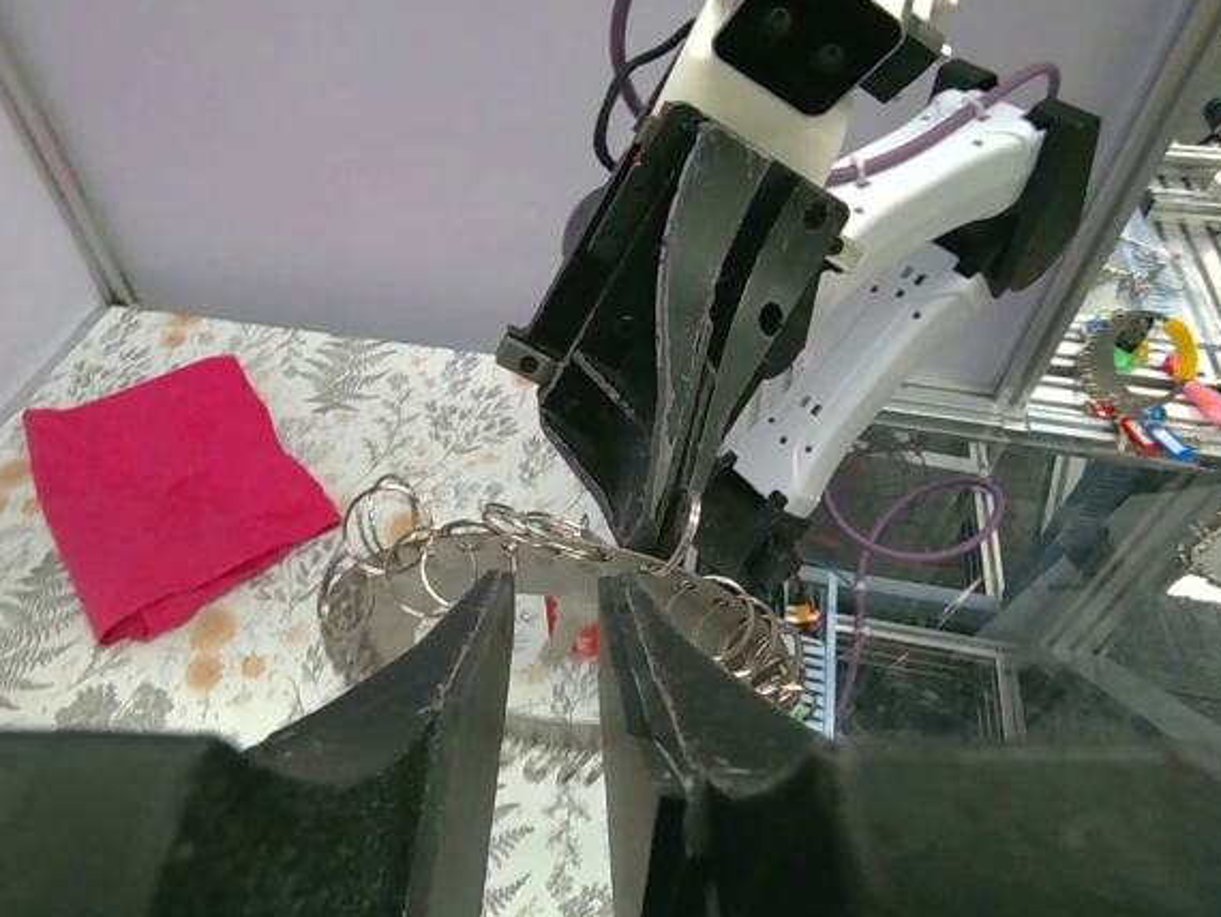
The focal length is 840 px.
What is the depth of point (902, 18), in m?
0.217
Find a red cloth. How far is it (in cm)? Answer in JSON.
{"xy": [172, 495], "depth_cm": 75.5}
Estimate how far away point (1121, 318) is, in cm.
88.6
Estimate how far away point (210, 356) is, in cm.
91.2
